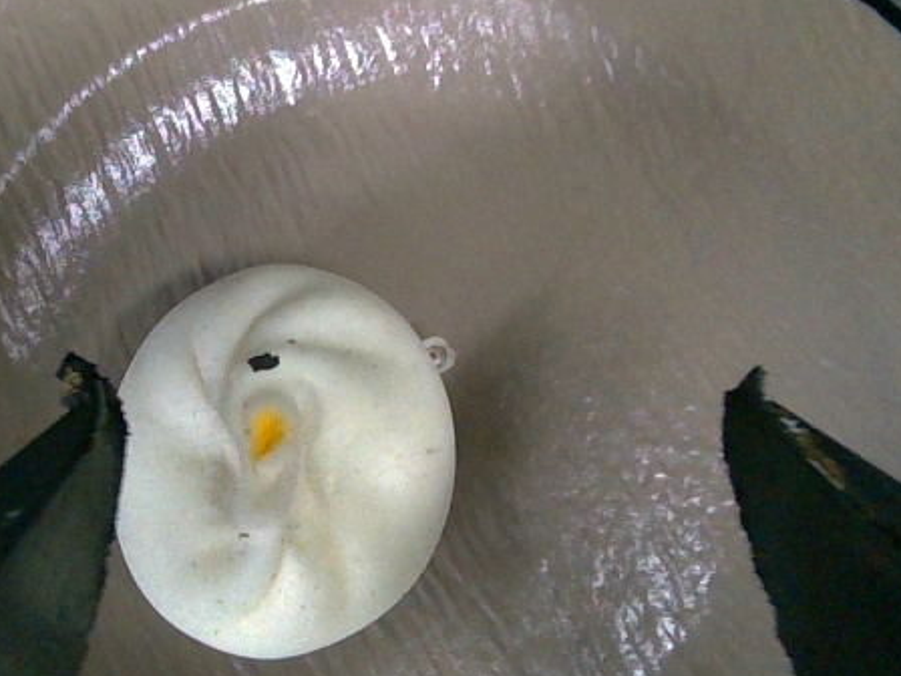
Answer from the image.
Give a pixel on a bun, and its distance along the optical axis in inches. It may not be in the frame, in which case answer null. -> (288, 489), 4.6 inches
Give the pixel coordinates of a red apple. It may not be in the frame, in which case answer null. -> null
